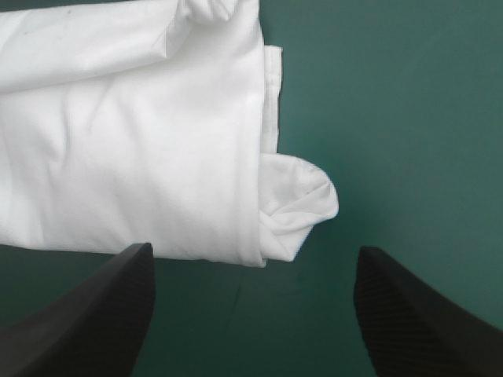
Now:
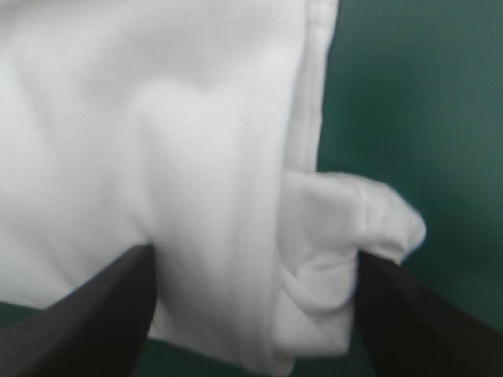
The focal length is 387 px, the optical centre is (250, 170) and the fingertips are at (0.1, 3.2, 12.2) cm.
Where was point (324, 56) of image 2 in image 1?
[277, 99]
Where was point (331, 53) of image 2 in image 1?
[280, 97]
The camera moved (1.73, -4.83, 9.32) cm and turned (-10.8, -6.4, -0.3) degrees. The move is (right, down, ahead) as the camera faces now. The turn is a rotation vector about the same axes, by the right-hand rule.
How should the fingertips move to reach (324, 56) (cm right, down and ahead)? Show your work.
In image 1: (277, 99)
Lens distortion: small
With the camera's turn undone = (277, 99) rotated by (10.8, 6.4, 0.3) degrees = (324, 18)
Disparity in y = 18 - 56 = -38 px
Pixels from centre = 18 - 170 = -152 px
Depth = (focal length × move down - pixels from centre × move ahead) / disparity = (387 × (-4.83) - (-152) × 9.32) / (-38) = (-1869.21 - (-1416.64)) / (-38) = -452.57 / (-38) = 11.9 cm
Right of the camera = (x - centre x) × depth / focal length = (324 - 250) × 11.9 / 387 = 2.3 cm
Down from the camera = (y - centre y) × depth / focal length = (56 - 170) × 11.9 / 387 = -3.5 cm
From the fingertips = (right, down, depth) - fingertips = (2.3, -3.5, 11.9) - (0.1, 3.2, 12.2) = (2.2, -6.7, -0.3) cm
Would the fingertips close on that exact spot? no
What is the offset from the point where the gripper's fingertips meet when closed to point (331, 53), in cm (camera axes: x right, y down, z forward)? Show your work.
In image 1: (280, 97)
Lens distortion: small
With the camera's turn undone = (280, 97) rotated by (10.8, 6.4, 0.3) degrees = (328, 16)
Disparity in y = 16 - 53 = -37 px
Pixels from centre = 16 - 170 = -154 px
Depth = (focal length × move down - pixels from centre × move ahead) / disparity = (387 × (-4.83) - (-154) × 9.32) / (-37) = (-1869.21 - (-1435.28)) / (-37) = -433.93 / (-37) = 11.7 cm
Right of the camera = (x - centre x) × depth / focal length = (331 - 250) × 11.7 / 387 = 2.4 cm
Down from the camera = (y - centre y) × depth / focal length = (53 - 170) × 11.7 / 387 = -3.5 cm
From the fingertips = (right, down, depth) - fingertips = (2.4, -3.5, 11.7) - (0.1, 3.2, 12.2) = (2.3, -6.7, -0.5) cm
Would the fingertips close on that exact spot? no
